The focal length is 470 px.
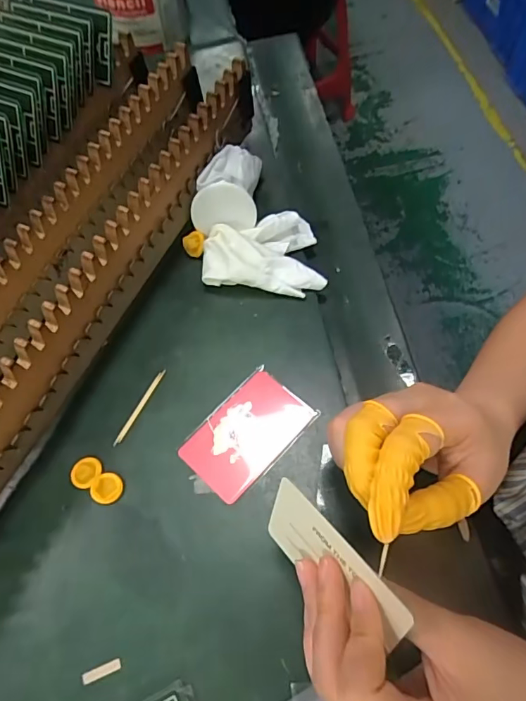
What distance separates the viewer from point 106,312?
1.119 feet

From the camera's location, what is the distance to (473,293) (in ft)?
4.162

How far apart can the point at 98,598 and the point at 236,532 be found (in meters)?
0.094

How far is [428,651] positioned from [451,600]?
0.160 meters

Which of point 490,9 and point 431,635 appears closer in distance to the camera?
point 431,635

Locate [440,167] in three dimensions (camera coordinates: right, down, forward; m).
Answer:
(0.546, -0.561, 1.469)

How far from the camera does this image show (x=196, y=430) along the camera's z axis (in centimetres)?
33.5

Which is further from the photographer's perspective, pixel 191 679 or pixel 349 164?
pixel 349 164

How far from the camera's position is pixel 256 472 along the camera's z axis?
0.318 meters

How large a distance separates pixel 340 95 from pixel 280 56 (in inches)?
45.92

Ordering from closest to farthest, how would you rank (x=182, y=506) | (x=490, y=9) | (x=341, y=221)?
(x=182, y=506) → (x=341, y=221) → (x=490, y=9)

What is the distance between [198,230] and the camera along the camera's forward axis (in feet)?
1.301

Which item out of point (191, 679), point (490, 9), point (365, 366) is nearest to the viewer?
point (191, 679)

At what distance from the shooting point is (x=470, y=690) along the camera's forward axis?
0.193 m

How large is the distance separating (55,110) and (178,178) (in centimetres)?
10.5

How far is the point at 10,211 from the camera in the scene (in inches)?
14.25

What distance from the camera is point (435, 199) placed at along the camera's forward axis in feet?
4.652

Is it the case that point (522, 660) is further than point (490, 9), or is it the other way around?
point (490, 9)

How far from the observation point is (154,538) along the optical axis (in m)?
0.305

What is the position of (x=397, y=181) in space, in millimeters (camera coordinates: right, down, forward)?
(406, -508, 1443)

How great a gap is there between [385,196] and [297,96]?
0.995m

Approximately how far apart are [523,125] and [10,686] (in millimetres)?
1879

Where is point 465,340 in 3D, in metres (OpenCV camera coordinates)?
(0.514, -0.024, 1.196)
